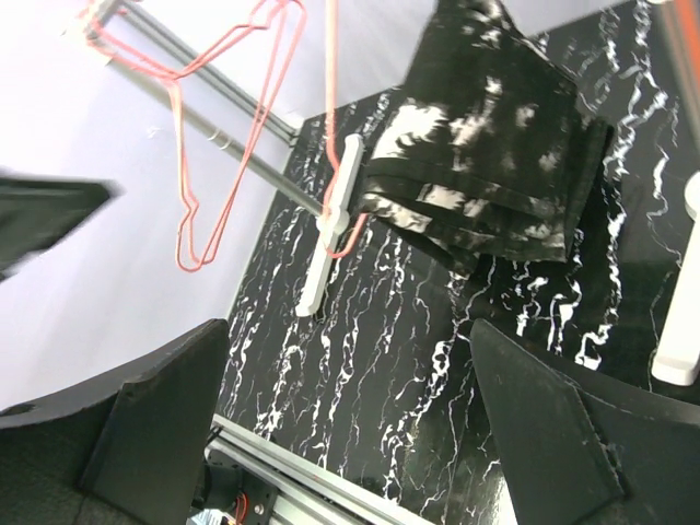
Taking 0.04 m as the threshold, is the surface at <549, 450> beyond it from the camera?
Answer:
Yes
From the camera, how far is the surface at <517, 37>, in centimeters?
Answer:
39.1
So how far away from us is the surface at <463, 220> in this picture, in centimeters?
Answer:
44.4
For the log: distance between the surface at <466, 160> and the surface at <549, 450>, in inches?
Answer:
13.4
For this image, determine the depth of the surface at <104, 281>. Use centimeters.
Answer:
82.6
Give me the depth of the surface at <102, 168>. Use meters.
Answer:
0.819
